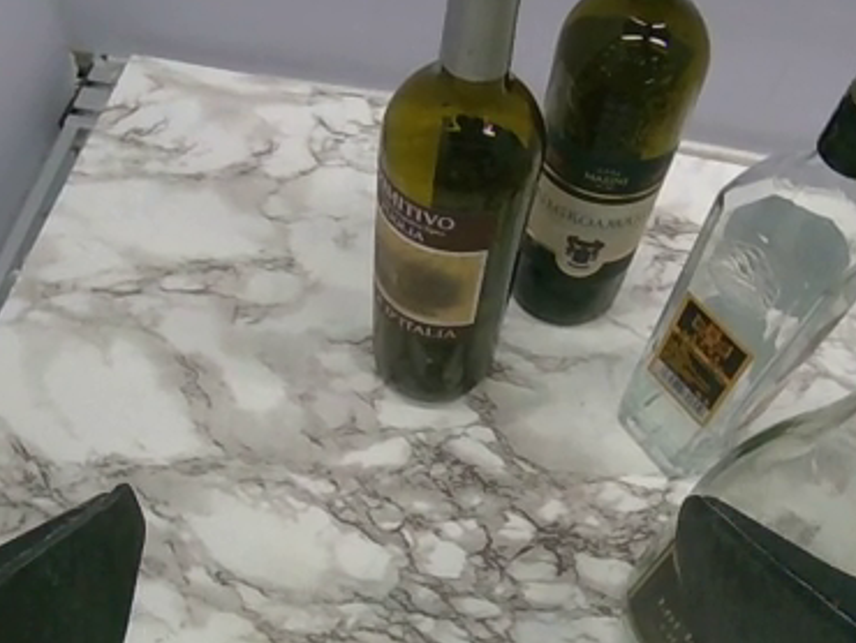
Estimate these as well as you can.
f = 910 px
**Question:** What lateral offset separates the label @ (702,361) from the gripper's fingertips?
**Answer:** right by 13.2 centimeters

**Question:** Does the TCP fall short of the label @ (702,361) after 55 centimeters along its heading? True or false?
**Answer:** false

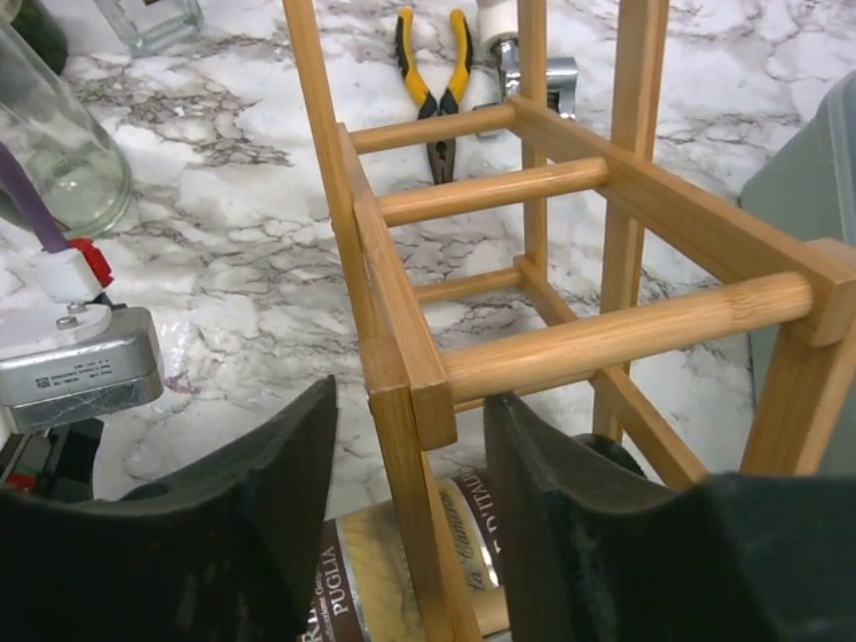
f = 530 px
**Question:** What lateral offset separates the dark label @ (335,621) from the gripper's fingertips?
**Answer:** left by 3.4 centimeters

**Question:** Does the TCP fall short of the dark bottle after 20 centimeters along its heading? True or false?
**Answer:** true

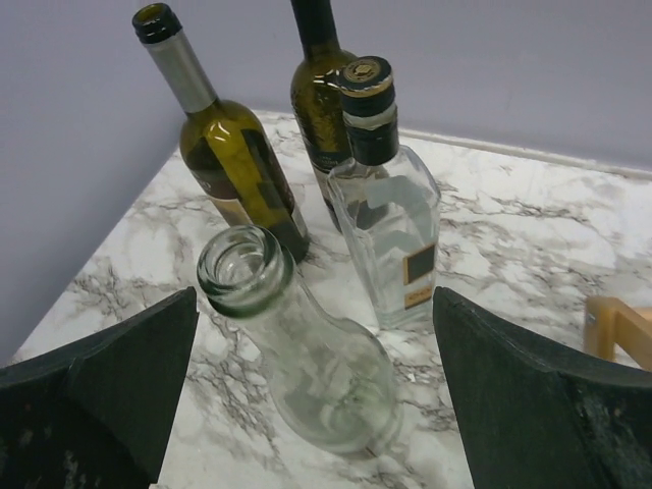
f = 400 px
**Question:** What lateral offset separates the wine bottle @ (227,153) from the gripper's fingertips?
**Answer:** left by 7.5 centimeters

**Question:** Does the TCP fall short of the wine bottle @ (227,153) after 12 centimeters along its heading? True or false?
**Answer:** true

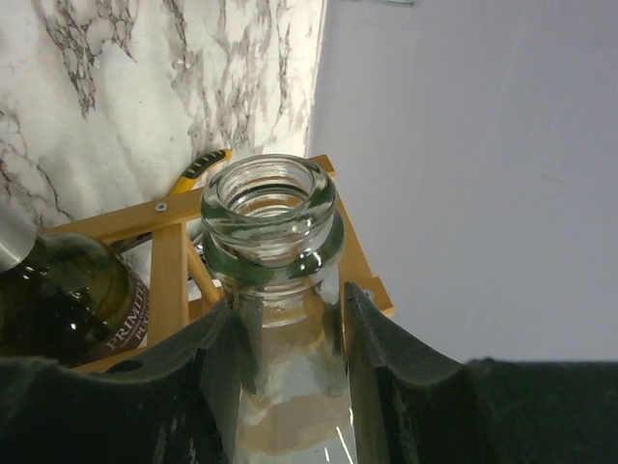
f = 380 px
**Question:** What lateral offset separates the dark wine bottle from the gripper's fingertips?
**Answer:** left by 11.1 centimeters

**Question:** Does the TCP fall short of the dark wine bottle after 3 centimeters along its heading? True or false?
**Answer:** false

